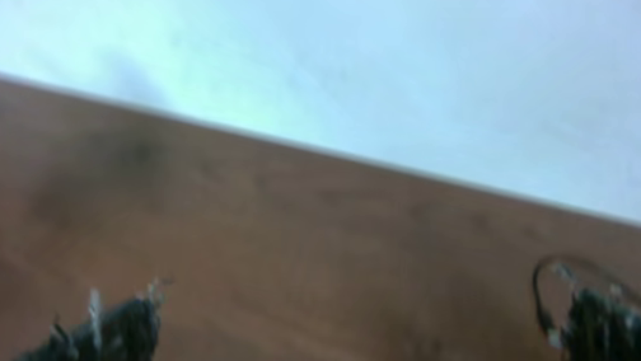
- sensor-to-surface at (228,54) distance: 648 mm
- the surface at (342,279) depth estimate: 508 mm
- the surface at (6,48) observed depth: 788 mm
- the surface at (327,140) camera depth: 690 mm
